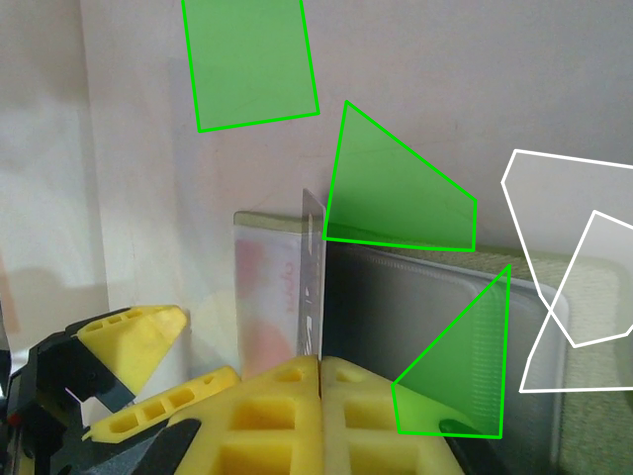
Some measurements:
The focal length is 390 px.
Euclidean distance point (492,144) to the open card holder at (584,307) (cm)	4
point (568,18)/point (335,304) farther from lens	point (335,304)
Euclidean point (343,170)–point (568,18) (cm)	7
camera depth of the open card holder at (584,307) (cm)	7
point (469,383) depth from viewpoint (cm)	10
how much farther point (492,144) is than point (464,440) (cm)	3
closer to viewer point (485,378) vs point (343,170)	point (485,378)
